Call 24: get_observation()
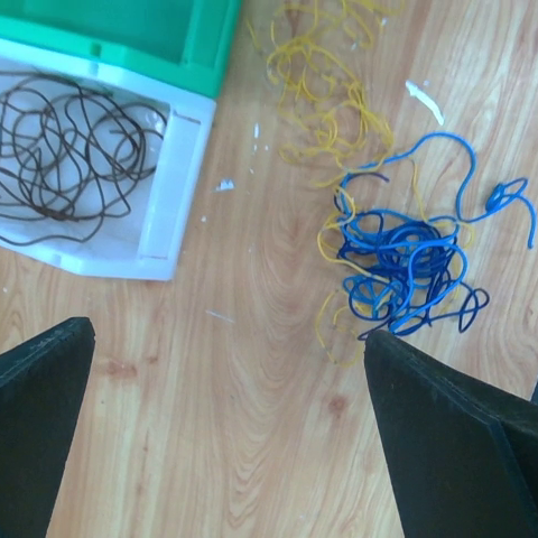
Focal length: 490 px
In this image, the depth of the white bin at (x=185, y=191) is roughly thirty-one centimetres.
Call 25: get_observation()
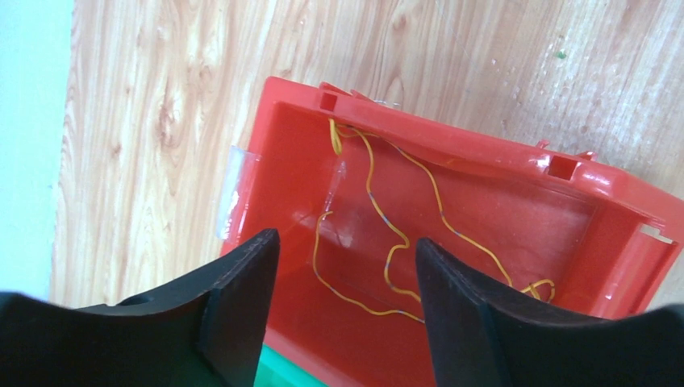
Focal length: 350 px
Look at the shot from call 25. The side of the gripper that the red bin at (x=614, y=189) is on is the right.
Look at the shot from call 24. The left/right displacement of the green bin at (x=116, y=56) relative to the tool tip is six centimetres left.
